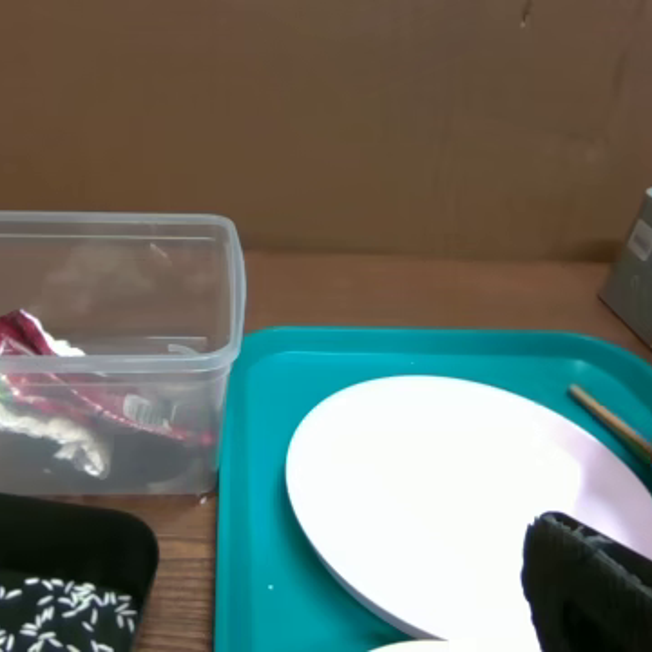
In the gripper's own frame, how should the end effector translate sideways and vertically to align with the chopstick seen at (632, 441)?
Move 0.240 m to the right and 0.150 m down.
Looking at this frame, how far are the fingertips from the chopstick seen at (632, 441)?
0.361 m away.
